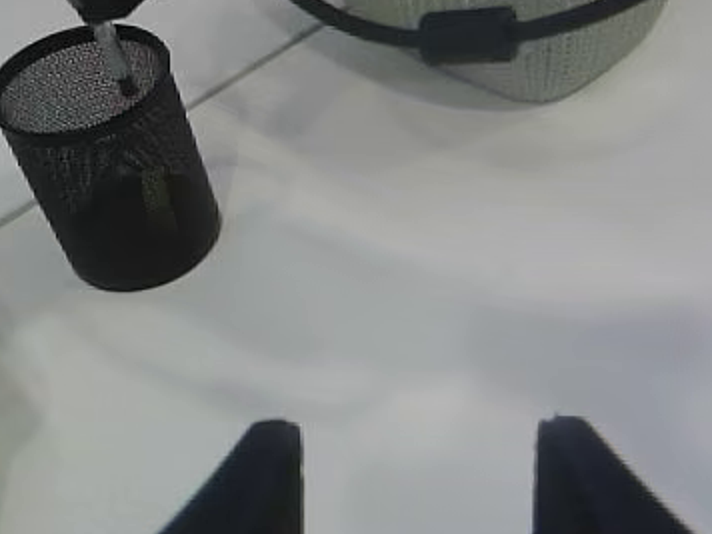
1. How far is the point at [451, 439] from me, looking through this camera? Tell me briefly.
The camera is 0.413 m from the point at [451, 439].
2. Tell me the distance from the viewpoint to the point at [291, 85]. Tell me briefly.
I'd estimate 0.599 m.
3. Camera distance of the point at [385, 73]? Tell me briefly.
Estimated at 0.596 m.
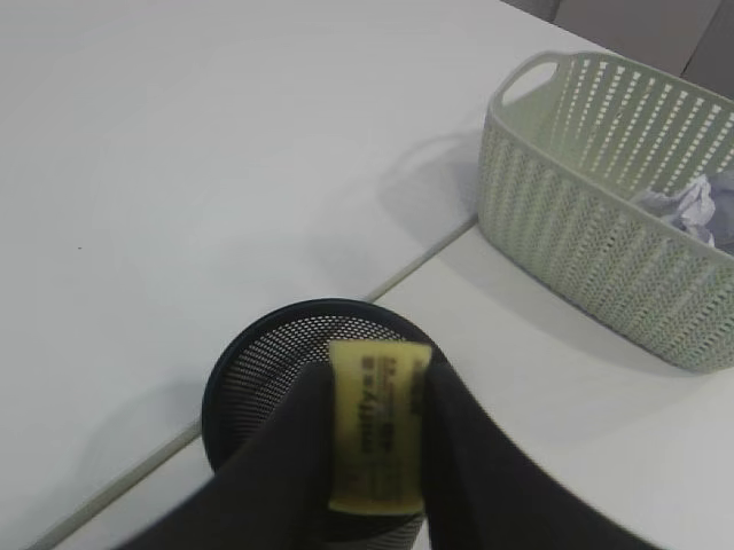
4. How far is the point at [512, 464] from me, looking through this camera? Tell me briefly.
The camera is 0.080 m from the point at [512, 464].
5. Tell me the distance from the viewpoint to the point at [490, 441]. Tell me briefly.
I'd estimate 0.086 m.
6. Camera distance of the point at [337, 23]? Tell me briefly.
Estimated at 0.608 m.
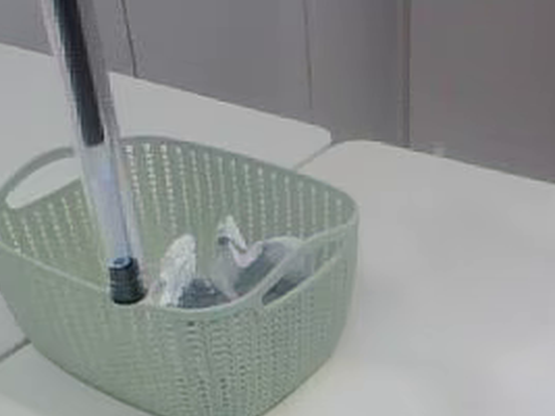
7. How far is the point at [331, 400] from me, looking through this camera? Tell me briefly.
The camera is 0.578 m from the point at [331, 400].
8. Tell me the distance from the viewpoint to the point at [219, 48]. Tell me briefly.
I'd estimate 1.688 m.
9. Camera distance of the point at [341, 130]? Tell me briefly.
Estimated at 2.050 m.
